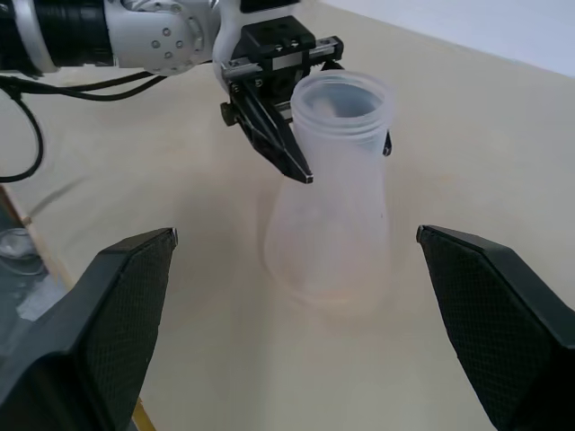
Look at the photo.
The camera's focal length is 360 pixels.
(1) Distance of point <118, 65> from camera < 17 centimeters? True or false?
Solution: false
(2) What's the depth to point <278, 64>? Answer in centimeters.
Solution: 19.3 centimeters
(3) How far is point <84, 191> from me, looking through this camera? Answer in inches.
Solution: 12.0 inches
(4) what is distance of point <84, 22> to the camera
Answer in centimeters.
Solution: 20.9 centimeters
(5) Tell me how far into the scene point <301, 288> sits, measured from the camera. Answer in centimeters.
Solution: 24.0 centimeters
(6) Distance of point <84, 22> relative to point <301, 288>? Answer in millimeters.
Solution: 213 millimeters
